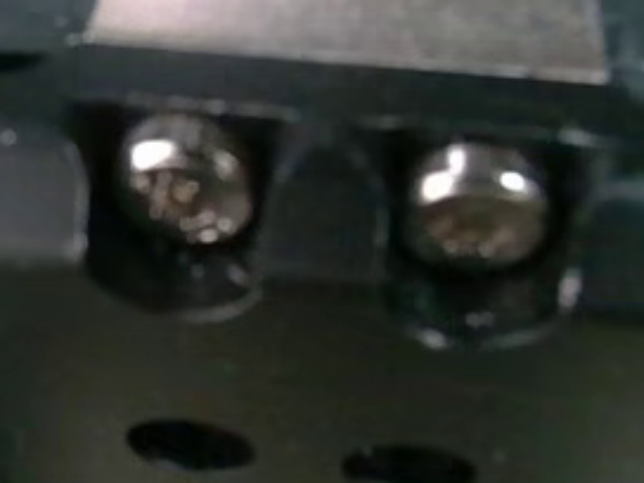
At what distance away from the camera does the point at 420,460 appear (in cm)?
5.4

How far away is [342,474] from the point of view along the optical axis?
0.172ft

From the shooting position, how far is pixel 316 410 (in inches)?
1.91

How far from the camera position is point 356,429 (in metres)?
0.05
